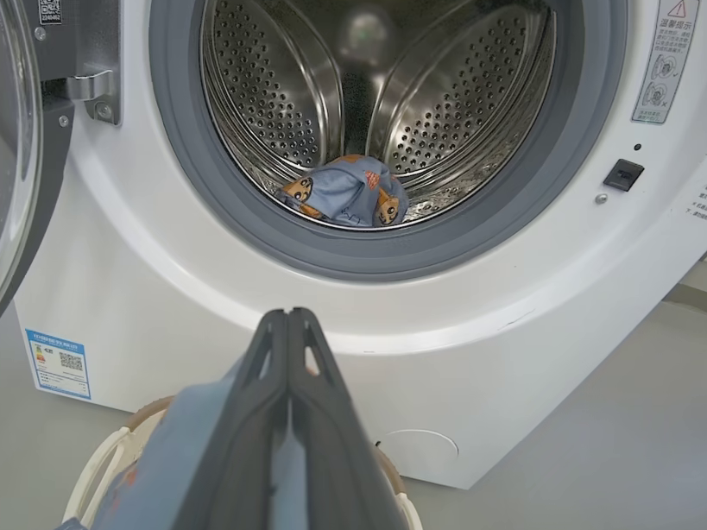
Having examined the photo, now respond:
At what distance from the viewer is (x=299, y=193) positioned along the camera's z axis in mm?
442

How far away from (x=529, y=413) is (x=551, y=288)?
0.558ft

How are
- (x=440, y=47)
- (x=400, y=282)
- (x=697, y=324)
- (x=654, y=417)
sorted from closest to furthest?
(x=400, y=282) → (x=440, y=47) → (x=654, y=417) → (x=697, y=324)

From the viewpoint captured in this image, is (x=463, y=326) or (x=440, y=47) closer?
(x=463, y=326)

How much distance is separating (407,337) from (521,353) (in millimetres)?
108

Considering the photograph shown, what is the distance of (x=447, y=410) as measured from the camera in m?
0.482

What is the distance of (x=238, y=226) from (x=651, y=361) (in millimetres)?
1038

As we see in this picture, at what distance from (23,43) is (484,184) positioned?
34.8 centimetres

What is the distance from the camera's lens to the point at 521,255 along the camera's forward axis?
1.248 ft

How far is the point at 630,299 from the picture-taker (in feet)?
1.270

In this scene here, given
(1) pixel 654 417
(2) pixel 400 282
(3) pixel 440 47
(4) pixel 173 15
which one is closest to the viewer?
(4) pixel 173 15

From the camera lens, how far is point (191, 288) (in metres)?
0.383

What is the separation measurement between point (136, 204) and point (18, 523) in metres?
0.371

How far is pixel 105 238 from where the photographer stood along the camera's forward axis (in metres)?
0.339

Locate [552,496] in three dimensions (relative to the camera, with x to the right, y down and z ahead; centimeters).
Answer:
(28.2, 33.1, 64.4)

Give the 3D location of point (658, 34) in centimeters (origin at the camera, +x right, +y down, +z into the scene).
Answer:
(19.5, -14.7, 27.7)

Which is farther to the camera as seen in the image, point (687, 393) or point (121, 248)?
point (687, 393)

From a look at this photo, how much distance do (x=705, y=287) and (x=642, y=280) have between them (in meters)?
1.230

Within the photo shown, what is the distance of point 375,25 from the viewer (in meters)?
0.563

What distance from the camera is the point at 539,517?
612mm

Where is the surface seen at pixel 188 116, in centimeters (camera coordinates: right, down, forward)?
(-12.4, -11.2, 30.3)

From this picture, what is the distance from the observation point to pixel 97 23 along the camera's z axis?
24.6 centimetres

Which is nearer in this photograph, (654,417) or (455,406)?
(455,406)
